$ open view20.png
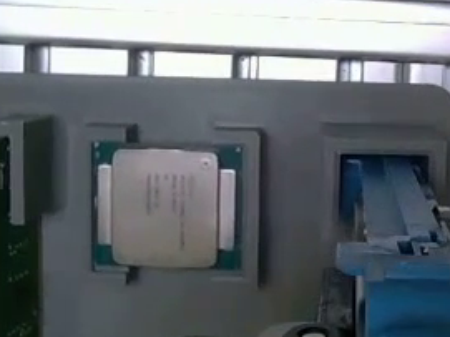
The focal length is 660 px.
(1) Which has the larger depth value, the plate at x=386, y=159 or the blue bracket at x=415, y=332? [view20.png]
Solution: the plate
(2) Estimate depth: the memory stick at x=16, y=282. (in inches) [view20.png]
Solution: 10.2 inches
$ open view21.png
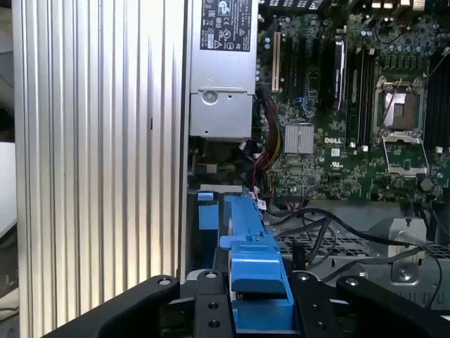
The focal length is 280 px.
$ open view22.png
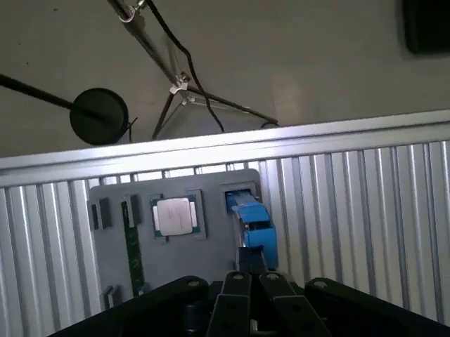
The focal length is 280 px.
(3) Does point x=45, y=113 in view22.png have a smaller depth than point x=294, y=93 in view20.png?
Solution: no
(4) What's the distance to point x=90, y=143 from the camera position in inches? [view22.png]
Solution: 42.0 inches
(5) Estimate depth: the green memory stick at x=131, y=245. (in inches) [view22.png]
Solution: 12.8 inches
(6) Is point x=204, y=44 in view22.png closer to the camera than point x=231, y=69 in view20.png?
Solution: no
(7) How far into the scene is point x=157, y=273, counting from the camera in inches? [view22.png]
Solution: 13.0 inches
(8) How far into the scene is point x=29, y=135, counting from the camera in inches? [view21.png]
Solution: 18.2 inches
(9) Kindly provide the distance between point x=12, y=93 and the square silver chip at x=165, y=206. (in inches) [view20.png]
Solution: 2.8 inches
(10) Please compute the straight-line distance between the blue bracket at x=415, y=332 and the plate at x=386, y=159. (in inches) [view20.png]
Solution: 4.5 inches
